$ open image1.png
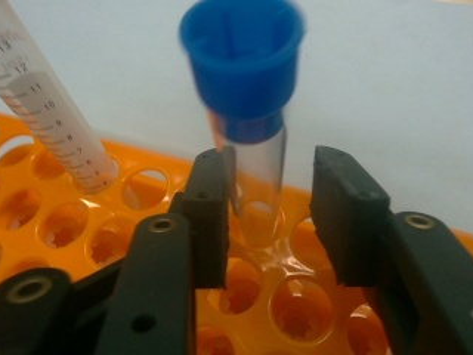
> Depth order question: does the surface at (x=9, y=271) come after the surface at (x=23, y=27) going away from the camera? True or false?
True
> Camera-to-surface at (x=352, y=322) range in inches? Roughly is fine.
4in
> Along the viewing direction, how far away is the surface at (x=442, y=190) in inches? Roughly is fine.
6in
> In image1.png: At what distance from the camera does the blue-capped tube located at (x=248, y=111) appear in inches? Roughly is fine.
2in
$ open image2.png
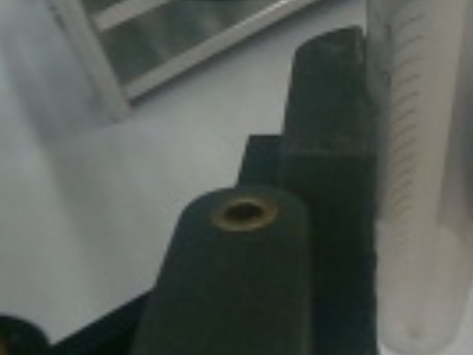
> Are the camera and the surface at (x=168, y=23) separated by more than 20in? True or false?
False
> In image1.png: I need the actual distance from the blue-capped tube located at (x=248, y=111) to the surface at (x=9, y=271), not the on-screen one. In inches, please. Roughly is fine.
5in
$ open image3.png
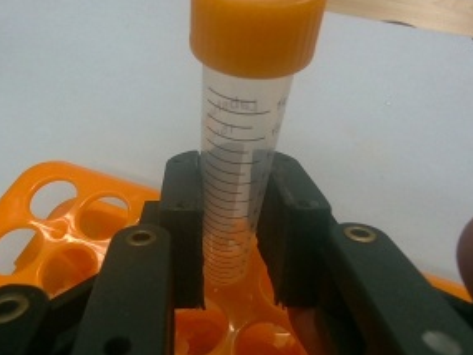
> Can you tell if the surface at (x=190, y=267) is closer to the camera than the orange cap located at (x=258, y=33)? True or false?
False
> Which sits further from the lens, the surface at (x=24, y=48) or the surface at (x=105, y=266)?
The surface at (x=24, y=48)
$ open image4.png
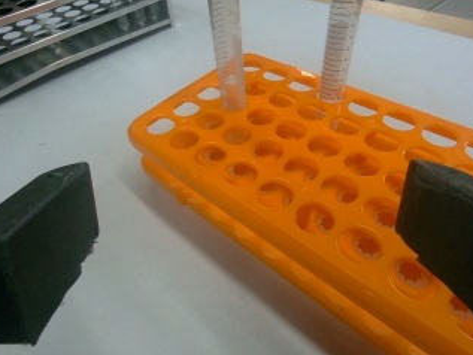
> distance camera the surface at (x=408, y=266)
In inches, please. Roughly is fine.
5in
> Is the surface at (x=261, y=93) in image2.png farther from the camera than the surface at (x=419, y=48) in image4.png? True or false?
False
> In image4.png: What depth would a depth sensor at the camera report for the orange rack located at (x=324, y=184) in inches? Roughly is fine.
7in
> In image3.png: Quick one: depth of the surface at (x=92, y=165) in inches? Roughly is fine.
8in
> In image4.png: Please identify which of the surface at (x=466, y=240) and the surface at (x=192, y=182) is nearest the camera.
The surface at (x=466, y=240)
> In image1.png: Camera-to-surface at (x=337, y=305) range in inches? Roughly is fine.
4in
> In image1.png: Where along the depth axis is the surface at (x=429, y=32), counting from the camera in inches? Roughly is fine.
9in
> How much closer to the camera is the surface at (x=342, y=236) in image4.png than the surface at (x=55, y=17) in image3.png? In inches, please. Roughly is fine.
6in
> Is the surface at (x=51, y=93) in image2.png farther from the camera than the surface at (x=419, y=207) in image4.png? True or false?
True
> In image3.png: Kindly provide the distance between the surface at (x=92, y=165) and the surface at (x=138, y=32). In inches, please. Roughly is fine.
5in
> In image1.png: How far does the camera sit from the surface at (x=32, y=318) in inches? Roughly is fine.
2in
